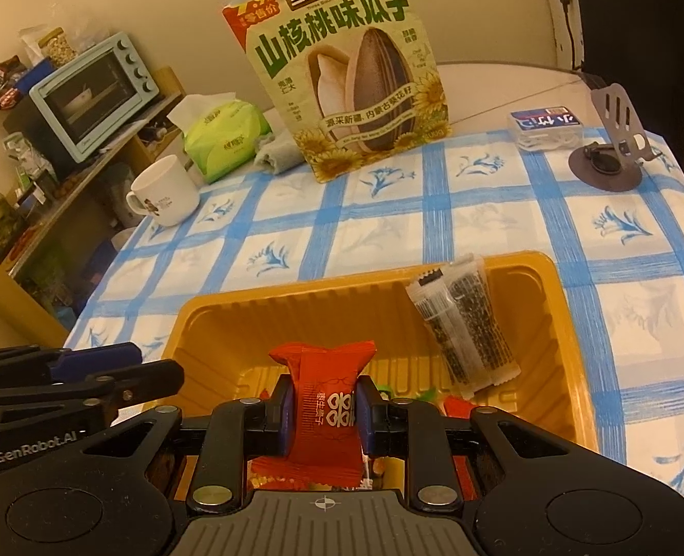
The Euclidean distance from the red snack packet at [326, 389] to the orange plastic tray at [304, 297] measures 13.4 cm.
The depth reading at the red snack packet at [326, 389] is 13.1 cm.
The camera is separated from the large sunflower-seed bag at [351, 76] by 38.5 cm.
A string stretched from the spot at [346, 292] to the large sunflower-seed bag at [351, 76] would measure 26.9 cm.
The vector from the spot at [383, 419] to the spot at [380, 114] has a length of 40.3 cm.
